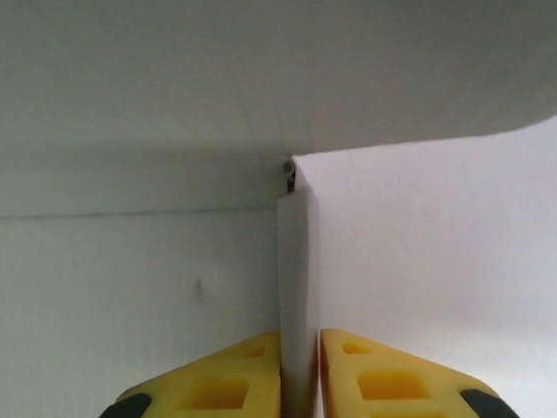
The depth of the spot at (237, 180) is 10.2 cm.
Of the two, the spot at (341, 226) and the spot at (379, 350), the one nearest the camera is the spot at (379, 350).
In camera coordinates, the spot at (506, 217) has a depth of 10.9 cm.
Between the spot at (506, 217) and the spot at (379, 350), the distance is 6.0 cm.
